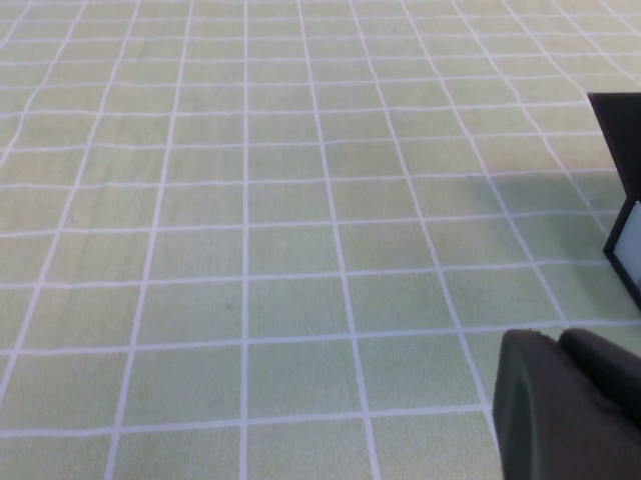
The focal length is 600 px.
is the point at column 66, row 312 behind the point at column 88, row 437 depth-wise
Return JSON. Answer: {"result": true}
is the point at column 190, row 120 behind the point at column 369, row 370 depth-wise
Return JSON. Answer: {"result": true}
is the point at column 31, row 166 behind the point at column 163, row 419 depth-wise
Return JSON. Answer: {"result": true}
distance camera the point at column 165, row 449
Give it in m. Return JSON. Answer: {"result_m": 0.229}
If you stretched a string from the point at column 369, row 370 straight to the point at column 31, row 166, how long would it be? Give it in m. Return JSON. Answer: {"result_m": 0.239}
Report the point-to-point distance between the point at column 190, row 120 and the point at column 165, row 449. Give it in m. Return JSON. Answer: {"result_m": 0.238}
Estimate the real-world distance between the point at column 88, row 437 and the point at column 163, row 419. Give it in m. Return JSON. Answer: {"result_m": 0.028}
